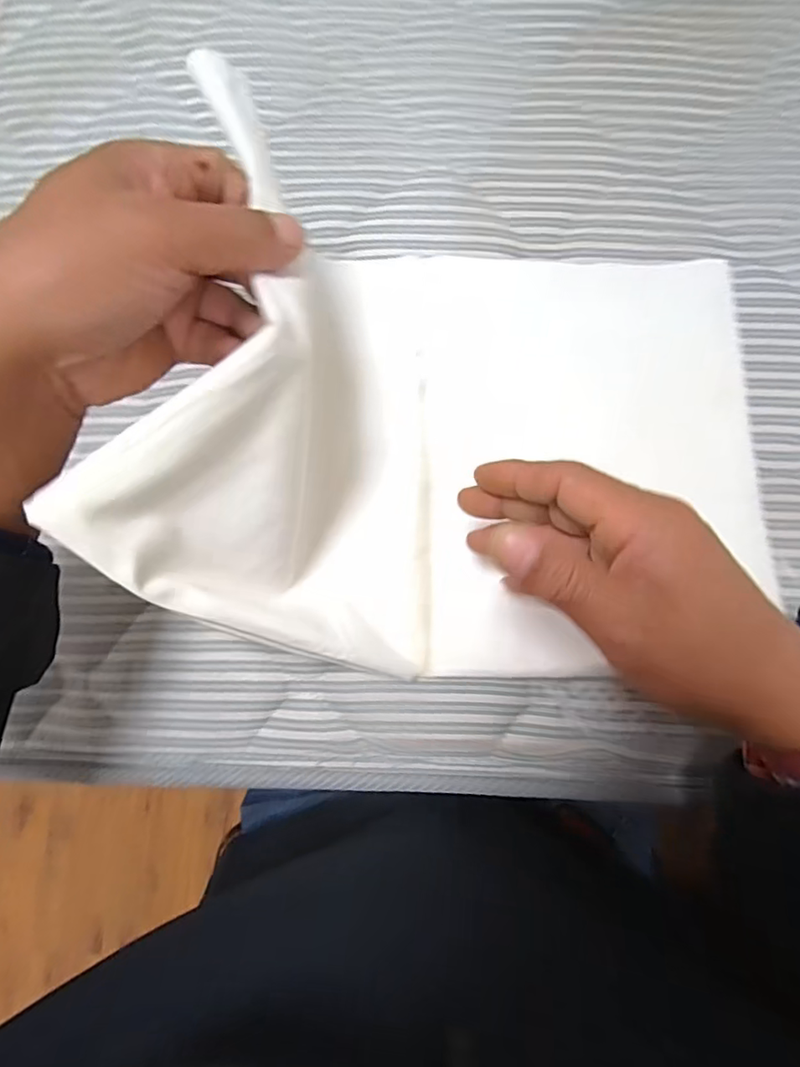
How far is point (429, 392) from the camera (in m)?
0.21
